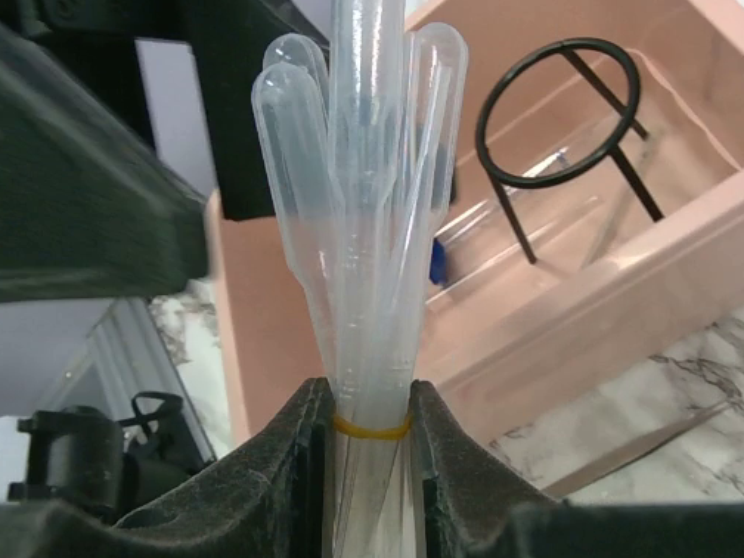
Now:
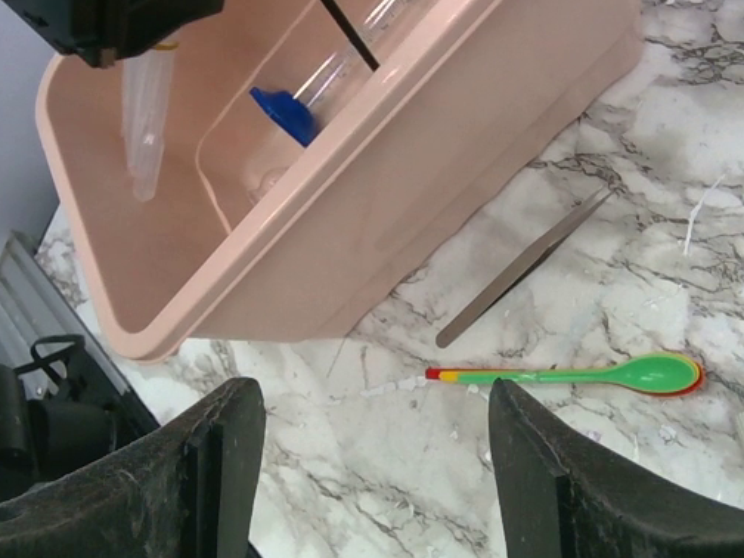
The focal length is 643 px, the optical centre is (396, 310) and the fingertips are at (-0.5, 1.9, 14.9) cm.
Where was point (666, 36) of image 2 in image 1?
out of view
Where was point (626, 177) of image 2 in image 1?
out of view
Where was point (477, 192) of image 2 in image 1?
[597, 375]
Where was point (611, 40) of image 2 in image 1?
out of view
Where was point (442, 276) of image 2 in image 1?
[544, 440]
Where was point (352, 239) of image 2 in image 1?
[462, 385]
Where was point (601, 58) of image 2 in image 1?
out of view
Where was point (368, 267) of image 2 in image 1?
[473, 414]
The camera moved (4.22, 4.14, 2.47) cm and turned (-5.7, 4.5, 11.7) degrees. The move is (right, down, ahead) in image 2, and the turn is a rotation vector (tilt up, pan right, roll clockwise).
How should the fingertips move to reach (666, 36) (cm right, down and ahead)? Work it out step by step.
In image 1: out of view, so can't triangulate
Depth ~ 31.7 cm
Right of the camera ~ 13.5 cm
Down from the camera ~ -13.7 cm
From the fingertips = (right, down, depth) - fingertips = (13.5, -13.7, 31.7) - (-0.5, 1.9, 14.9) = (14.0, -15.6, 16.8) cm
Would the fingertips close on that exact spot? no
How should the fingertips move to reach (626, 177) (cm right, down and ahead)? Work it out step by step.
In image 1: out of view, so can't triangulate
Depth ~ 31.8 cm
Right of the camera = (x - centre x) * depth / focal length = (626 - 396) * 31.8 / 643 = 11.4 cm
Down from the camera = (y - centre y) * depth / focal length = (177 - 310) * 31.8 / 643 = -6.6 cm
From the fingertips = (right, down, depth) - fingertips = (11.4, -6.6, 31.8) - (-0.5, 1.9, 14.9) = (11.9, -8.5, 16.9) cm
Would the fingertips close on that exact spot? no
